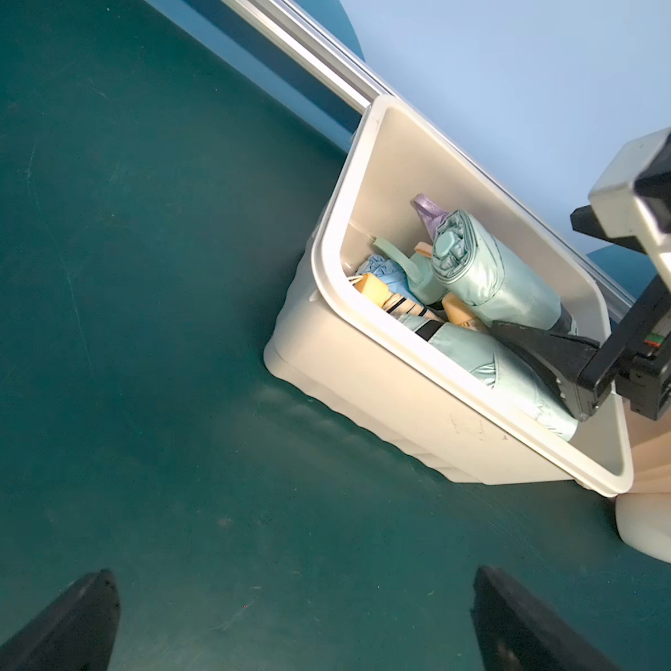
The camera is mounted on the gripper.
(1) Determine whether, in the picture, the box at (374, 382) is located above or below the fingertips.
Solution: above
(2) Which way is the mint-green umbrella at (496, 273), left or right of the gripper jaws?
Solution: right
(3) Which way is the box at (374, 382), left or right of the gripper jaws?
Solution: right
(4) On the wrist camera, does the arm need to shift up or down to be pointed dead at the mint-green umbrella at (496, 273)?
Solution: up
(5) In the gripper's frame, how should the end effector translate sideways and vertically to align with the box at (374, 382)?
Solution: right 55 millimeters; down 47 millimeters
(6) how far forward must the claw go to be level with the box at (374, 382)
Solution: approx. 162 millimeters
